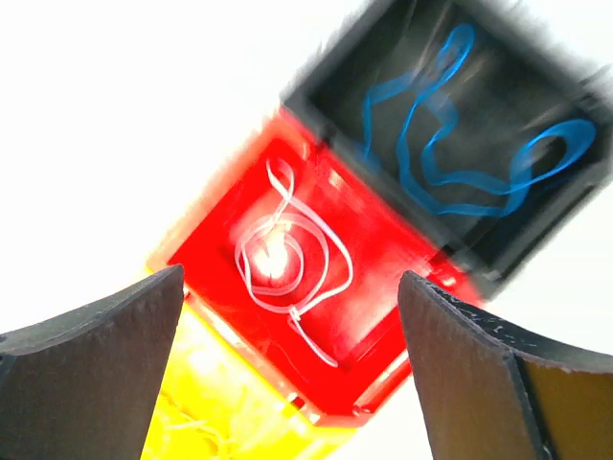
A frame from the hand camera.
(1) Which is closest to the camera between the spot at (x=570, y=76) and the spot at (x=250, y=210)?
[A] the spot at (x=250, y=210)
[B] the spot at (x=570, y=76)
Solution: B
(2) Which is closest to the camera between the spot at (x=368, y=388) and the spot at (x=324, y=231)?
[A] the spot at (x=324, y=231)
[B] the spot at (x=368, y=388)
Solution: B
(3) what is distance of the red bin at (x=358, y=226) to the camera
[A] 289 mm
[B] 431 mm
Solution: A
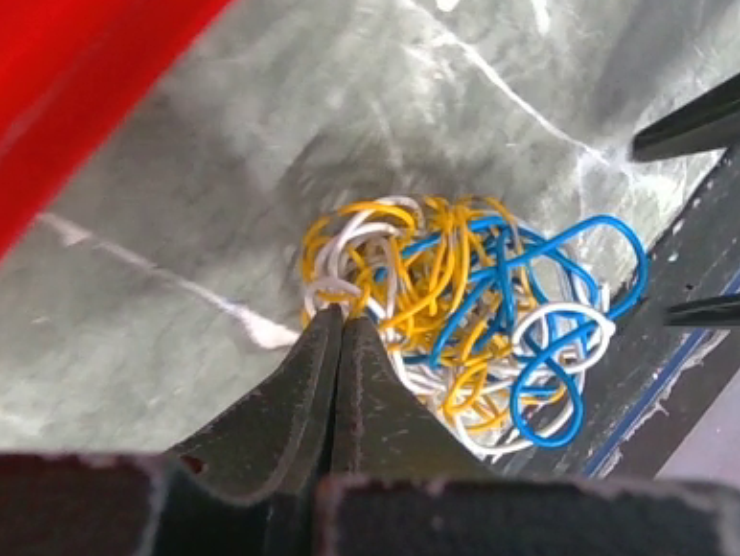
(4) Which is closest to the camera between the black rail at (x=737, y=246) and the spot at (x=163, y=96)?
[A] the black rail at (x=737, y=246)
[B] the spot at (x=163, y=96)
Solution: B
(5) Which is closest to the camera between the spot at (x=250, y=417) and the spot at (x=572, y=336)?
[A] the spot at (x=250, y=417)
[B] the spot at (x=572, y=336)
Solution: A
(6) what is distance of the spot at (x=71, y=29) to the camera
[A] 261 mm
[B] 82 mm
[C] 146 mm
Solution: B
